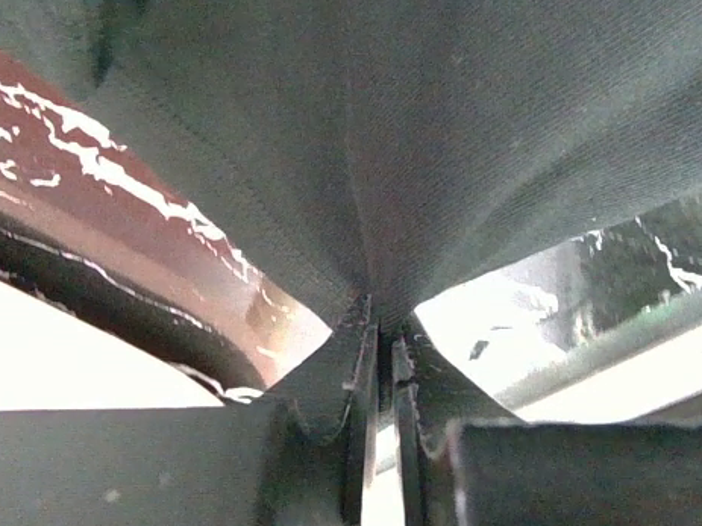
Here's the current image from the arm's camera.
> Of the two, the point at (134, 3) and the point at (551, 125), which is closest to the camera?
point at (551, 125)
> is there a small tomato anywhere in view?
no, there's no tomato in view.
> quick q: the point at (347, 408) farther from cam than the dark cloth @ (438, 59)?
No.
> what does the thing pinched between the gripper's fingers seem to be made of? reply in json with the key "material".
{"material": "fabric"}
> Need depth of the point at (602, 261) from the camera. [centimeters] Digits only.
18.8
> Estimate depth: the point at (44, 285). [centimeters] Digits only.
27.2
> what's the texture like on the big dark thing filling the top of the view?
it has a fine, ribbed weave with thin lines running across it.
